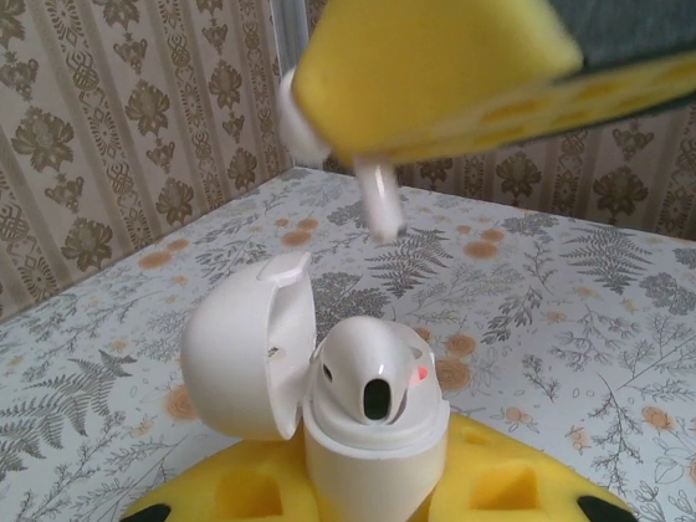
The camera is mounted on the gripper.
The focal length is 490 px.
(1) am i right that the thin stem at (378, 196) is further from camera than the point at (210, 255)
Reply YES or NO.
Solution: NO
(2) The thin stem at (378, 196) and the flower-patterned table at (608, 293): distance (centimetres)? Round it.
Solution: 50 cm
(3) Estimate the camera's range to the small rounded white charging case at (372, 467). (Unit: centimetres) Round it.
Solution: 6 cm
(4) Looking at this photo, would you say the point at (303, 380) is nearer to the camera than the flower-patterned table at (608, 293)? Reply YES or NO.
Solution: YES
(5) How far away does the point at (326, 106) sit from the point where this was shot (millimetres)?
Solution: 76 mm
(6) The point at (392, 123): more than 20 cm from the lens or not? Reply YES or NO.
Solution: NO
